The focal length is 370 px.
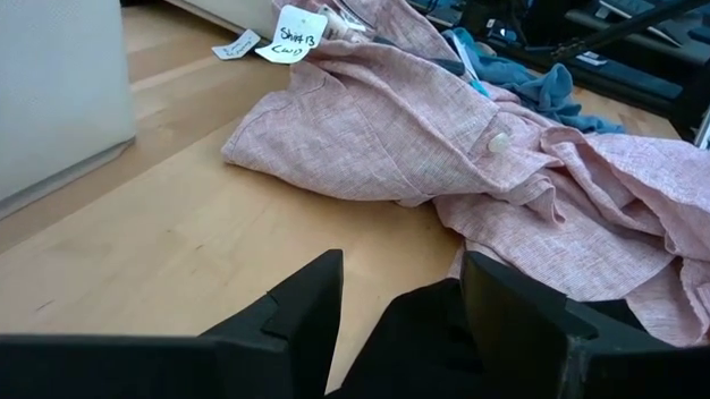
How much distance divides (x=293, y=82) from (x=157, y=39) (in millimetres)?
222

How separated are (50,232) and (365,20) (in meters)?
0.251

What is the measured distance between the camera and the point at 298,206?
0.240 meters

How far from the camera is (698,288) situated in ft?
0.706

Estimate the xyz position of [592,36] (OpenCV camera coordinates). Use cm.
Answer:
(36.6, -25.0, 56.0)

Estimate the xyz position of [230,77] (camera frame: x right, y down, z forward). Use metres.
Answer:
(-0.121, -0.119, 0.360)

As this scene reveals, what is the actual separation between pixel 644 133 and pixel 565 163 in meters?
0.347

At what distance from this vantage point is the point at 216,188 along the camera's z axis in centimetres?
23.6

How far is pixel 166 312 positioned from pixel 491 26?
67.8 cm

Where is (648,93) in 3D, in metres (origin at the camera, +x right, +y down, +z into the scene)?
(0.477, -0.173, 0.590)

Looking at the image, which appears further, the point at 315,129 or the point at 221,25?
the point at 221,25

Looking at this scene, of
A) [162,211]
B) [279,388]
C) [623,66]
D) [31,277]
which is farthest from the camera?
[623,66]

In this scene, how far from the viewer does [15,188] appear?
0.185 m

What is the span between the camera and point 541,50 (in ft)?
2.025

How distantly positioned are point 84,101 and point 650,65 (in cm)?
92.8

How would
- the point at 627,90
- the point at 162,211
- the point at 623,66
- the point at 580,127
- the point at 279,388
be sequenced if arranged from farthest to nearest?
the point at 623,66 > the point at 627,90 > the point at 580,127 > the point at 162,211 > the point at 279,388

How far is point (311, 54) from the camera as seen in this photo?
0.840 ft

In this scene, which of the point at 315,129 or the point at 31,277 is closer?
the point at 31,277

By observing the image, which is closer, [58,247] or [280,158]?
[58,247]

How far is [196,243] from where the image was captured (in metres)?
0.199

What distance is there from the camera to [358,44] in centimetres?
23.7

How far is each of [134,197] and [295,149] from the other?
9.9 centimetres

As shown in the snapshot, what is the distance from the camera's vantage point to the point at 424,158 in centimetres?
21.0
